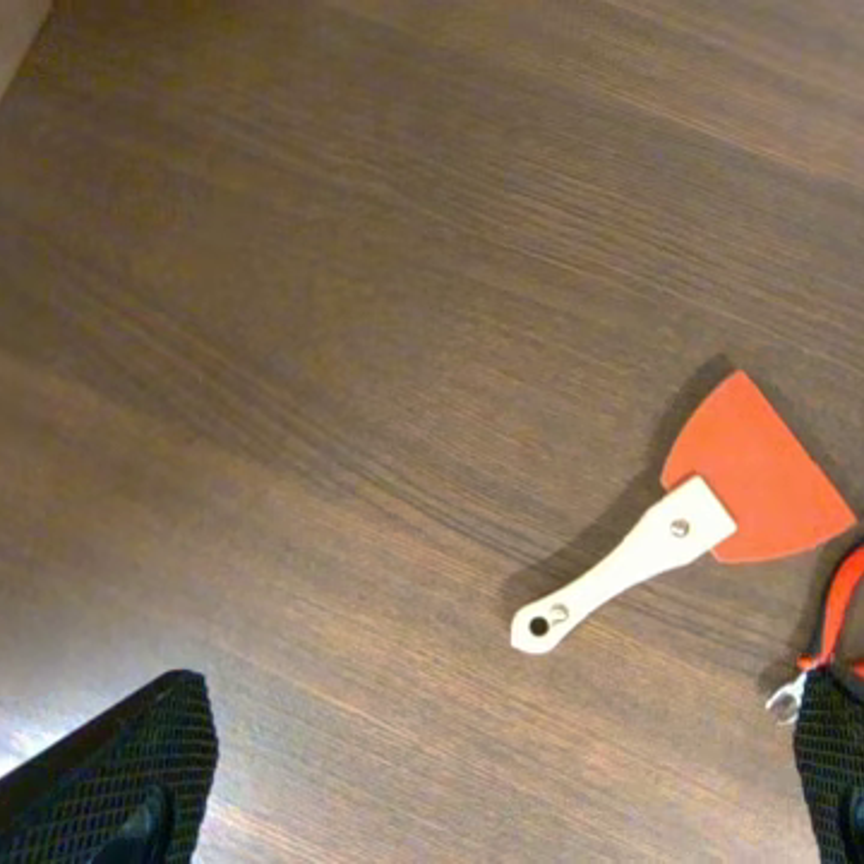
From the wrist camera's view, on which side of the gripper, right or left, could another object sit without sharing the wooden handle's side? Left
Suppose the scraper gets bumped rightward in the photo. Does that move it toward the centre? No
